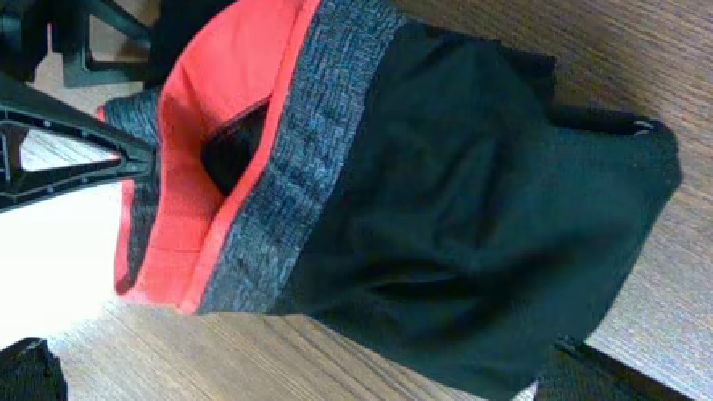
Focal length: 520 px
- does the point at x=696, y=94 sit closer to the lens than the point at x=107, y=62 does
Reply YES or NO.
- YES
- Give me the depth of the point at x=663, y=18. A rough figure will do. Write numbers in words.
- twenty-four centimetres
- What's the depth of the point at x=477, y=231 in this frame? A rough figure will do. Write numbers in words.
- twenty-four centimetres
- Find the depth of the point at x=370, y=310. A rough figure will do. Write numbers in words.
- twenty-five centimetres
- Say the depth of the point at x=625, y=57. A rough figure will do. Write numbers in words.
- twenty-four centimetres
